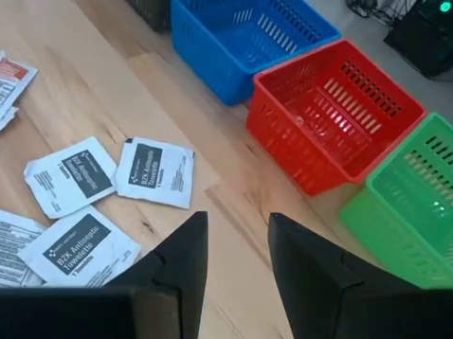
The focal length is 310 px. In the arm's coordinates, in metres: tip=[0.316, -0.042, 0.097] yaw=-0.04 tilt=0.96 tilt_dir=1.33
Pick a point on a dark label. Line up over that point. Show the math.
Dark label: pixel (78, 242)
Spot straight below the gripper: (179, 288)
Offset right in the picture ≈ -0.066 m
Offset up in the picture ≈ 0.022 m
Picture right, in the arm's axes = (cos(yaw), sin(yaw)) = (cos(-0.04), sin(-0.04)) = (0.999, -0.040)
Picture up, in the arm's axes = (-sin(yaw), cos(yaw)) = (0.040, 0.999)
Move = offset right × picture right + offset up × picture up = -0.066 × (0.999, -0.040) + 0.022 × (0.040, 0.999) = (-0.065, 0.025) m
Target = tip + move = (0.316, -0.042) + (-0.065, 0.025) = (0.251, -0.017) m
Length of the move = √((-0.065)² + 0.025²) = 0.070 m
Already lined up (within 0.02 m)? 0.070 ≥ 0.02, so no
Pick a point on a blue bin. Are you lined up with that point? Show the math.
Blue bin: pixel (235, 36)
Spot straight below the gripper: (179, 288)
Offset right in the picture ≈ 0.049 m
Offset up in the picture ≈ 0.279 m
Picture right, in the arm's axes = (cos(yaw), sin(yaw)) = (cos(-0.04), sin(-0.04)) = (0.999, -0.040)
Picture up, in the arm's axes = (-sin(yaw), cos(yaw)) = (0.040, 0.999)
Move = offset right × picture right + offset up × picture up = 0.049 × (0.999, -0.040) + 0.279 × (0.040, 0.999) = (0.060, 0.277) m
Target = tip + move = (0.316, -0.042) + (0.060, 0.277) = (0.376, 0.235) m
Length of the move = √(0.060² + 0.277²) = 0.283 m
Lined up (within 0.02 m)? 0.283 ≥ 0.02, so no
